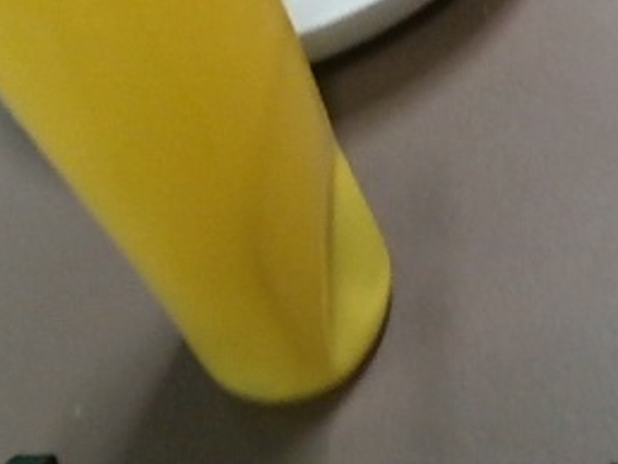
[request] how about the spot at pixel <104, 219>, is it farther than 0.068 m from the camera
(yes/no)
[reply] yes
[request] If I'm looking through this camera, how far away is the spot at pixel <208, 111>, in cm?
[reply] 14.1 cm
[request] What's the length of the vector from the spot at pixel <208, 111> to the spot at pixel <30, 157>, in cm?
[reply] 14.5 cm
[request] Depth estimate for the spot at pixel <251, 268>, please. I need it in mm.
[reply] 166 mm
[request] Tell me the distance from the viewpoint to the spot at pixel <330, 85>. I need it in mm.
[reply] 249 mm
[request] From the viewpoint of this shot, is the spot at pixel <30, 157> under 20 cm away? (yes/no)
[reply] no
